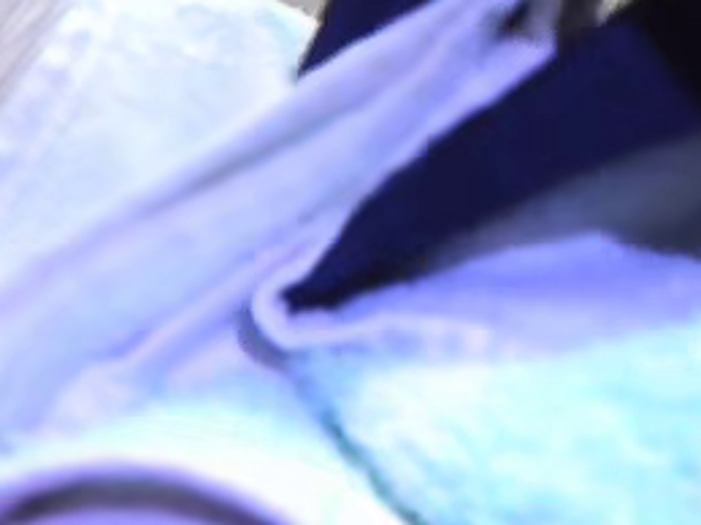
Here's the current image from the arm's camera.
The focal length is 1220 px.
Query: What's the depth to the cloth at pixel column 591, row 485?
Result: 0.093m
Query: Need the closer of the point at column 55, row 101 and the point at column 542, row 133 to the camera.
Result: the point at column 542, row 133
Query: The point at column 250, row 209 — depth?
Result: 0.134m
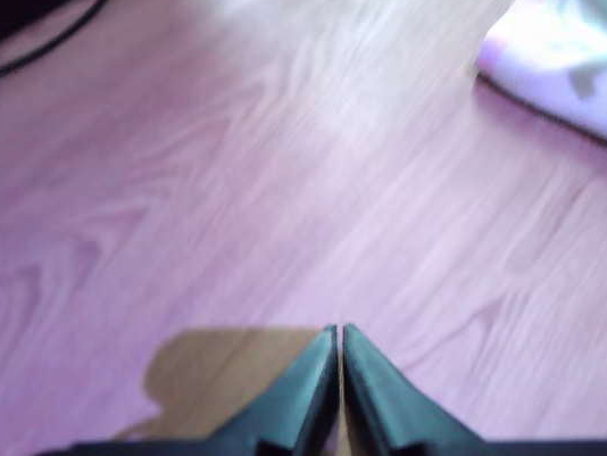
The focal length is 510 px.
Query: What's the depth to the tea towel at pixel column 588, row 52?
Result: 0.284m
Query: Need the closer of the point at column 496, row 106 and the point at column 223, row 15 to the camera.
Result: the point at column 496, row 106
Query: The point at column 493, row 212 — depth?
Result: 0.270m
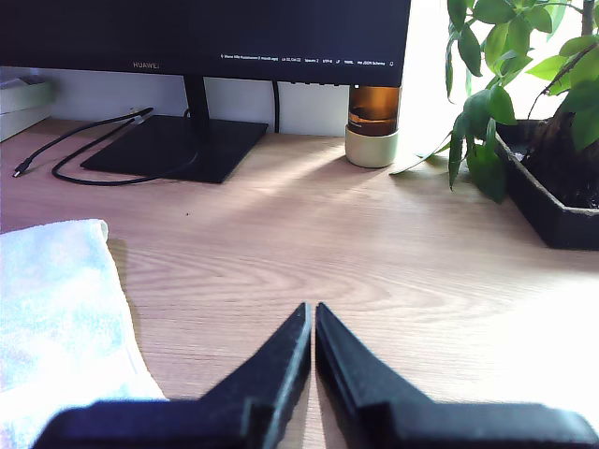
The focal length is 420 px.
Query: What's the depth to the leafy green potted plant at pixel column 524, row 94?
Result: 0.523m
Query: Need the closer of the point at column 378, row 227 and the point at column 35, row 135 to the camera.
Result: the point at column 378, row 227
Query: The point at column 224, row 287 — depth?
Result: 0.328m
